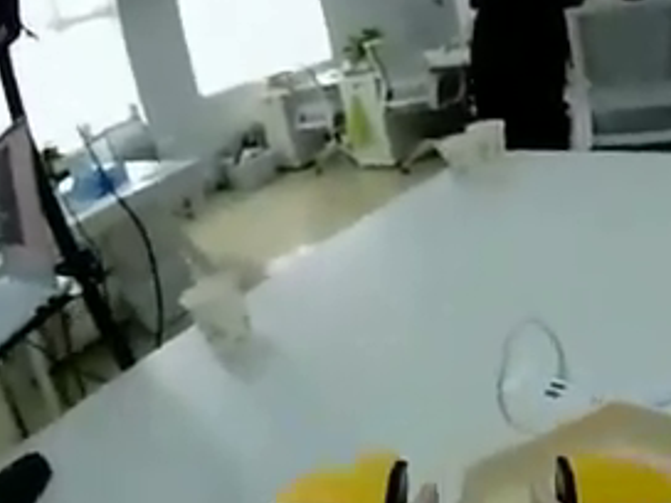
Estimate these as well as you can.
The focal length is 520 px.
the surface at x=590, y=57 distance to camera = 1.52 metres.
further back: the surface at x=509, y=205 or the surface at x=178, y=250 = The surface at x=178, y=250.
nearest to cam (the surface at x=462, y=408|the surface at x=215, y=154) = The surface at x=462, y=408.
the surface at x=55, y=156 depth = 2.54 metres.
3D dist the surface at x=509, y=205 to the surface at x=590, y=57 = 1.14 metres.
